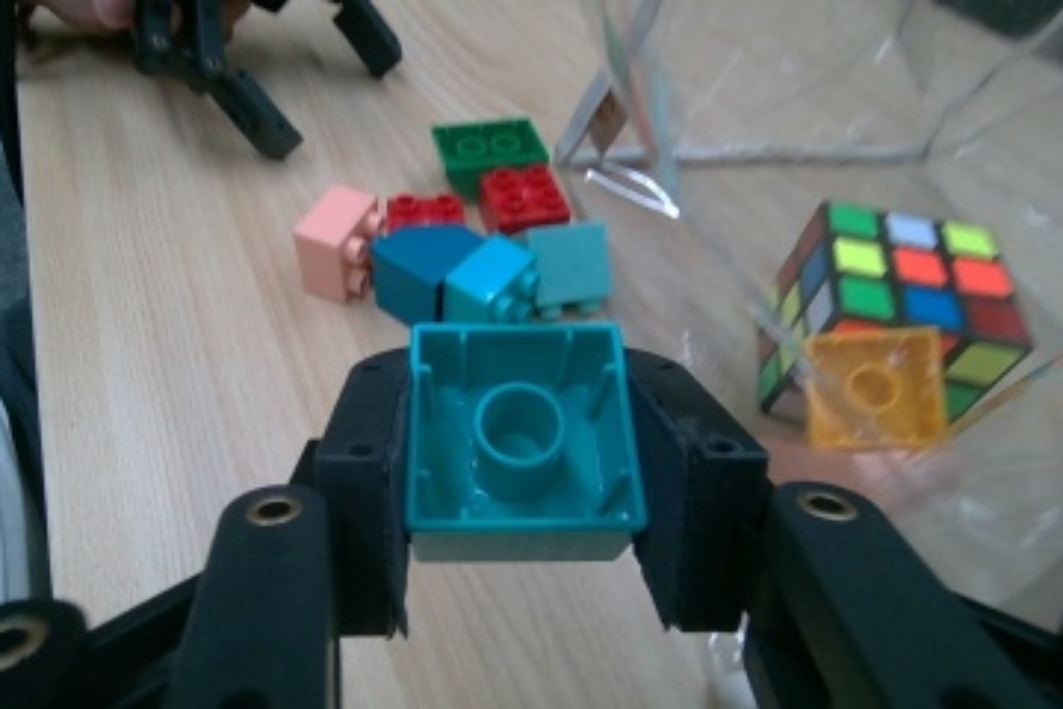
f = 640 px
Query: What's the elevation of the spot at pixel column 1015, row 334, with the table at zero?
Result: ~6 cm.
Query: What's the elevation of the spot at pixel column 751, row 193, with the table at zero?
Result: ~0 cm.
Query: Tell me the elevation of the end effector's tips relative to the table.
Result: ~10 cm.
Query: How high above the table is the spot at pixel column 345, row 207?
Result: ~3 cm.
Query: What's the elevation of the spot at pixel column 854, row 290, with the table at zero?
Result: ~6 cm.
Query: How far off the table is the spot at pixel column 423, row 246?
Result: ~3 cm.
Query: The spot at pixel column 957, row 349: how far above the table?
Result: ~5 cm.
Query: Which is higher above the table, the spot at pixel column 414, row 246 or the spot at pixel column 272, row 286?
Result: The spot at pixel column 414, row 246.
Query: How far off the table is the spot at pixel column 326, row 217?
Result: ~3 cm.
